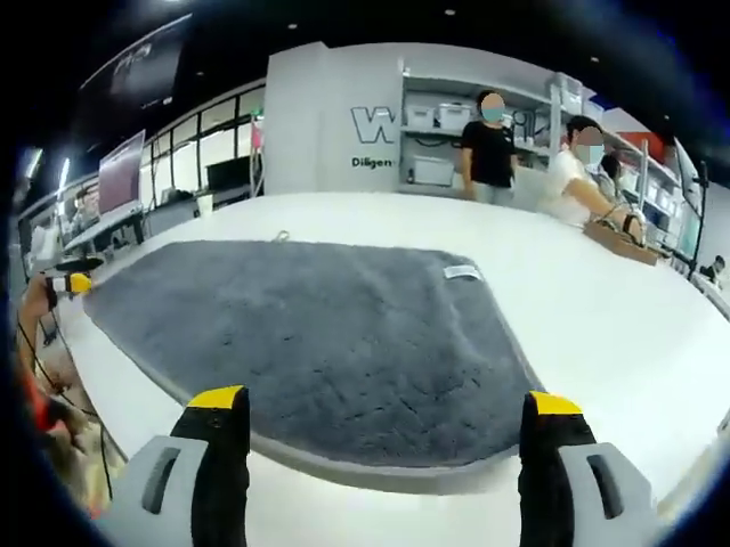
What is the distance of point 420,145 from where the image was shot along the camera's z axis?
238.5 centimetres

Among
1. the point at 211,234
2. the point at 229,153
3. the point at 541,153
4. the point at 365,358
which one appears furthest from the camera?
the point at 229,153

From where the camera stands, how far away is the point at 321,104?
2.23 m

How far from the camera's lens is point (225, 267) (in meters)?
0.33

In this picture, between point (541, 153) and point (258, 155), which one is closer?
point (541, 153)

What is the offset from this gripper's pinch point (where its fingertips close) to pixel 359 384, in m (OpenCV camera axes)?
(-0.025, 0.016, 0.033)

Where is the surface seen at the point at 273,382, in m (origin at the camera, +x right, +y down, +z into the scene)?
(-0.078, 0.073, 0.156)

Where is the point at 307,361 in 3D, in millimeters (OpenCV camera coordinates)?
(-56, 61, 177)

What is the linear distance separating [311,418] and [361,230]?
1.389ft

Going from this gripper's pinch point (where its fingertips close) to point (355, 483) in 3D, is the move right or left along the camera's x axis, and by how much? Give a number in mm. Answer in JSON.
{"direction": "left", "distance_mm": 24}

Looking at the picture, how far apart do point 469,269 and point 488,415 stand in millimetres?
232

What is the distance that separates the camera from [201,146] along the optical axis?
297.7cm

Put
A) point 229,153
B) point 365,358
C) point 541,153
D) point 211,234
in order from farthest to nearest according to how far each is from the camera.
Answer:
point 229,153, point 541,153, point 211,234, point 365,358

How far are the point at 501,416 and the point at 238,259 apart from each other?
41.4cm

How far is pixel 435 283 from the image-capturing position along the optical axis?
11.61 inches

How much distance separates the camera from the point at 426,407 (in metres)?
0.14

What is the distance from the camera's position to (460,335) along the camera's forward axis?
0.21m

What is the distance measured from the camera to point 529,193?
1289 mm

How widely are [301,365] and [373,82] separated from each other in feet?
10.16

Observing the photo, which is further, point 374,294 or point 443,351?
point 374,294

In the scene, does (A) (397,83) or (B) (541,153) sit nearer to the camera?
(B) (541,153)

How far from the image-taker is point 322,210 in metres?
0.72

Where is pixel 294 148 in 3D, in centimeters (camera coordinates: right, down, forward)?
(-101.2, -163.8, 246.2)

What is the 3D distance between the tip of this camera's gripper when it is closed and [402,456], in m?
0.05

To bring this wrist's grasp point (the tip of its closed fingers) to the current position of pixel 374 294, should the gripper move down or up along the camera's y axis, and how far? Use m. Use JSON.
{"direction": "up", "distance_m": 0.043}

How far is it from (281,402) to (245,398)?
0.05 metres

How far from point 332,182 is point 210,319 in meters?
2.80
